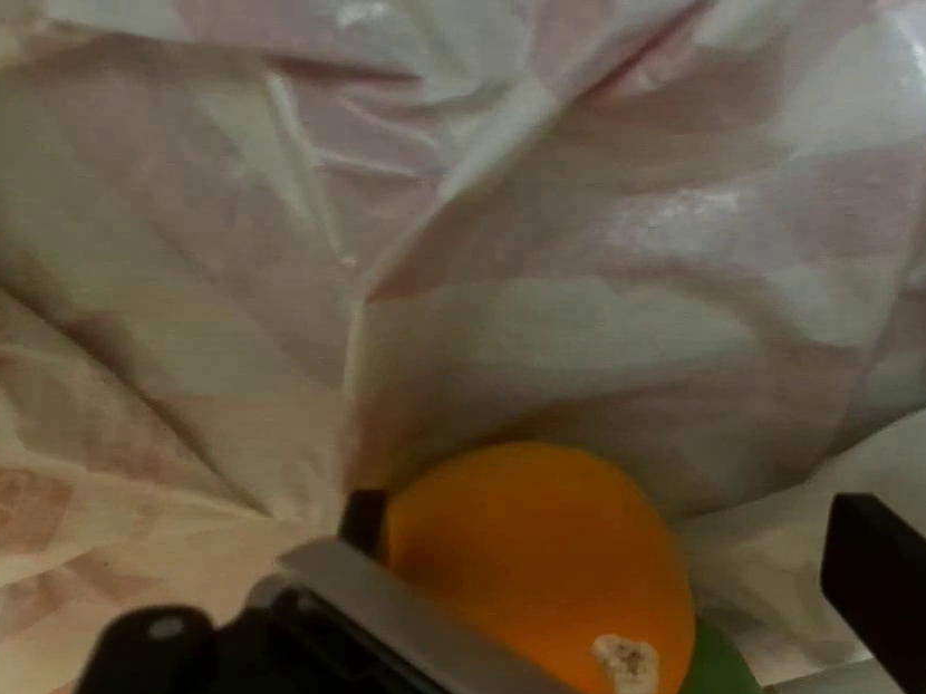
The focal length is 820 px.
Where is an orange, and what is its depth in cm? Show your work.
Location: (528, 539)
Opposite edges: (424, 474), (694, 638)
Size in the image = sqrt((694 - 424)^2 + (638 - 474)^2) = 316 px
Real size ≈ 6.3 cm
Distance from the camera = focal length * real size / size in the image = 820 * 6.3 / 316 = 16.3 cm
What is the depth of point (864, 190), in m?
0.147
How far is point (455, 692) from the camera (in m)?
0.086
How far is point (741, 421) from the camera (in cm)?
18.7
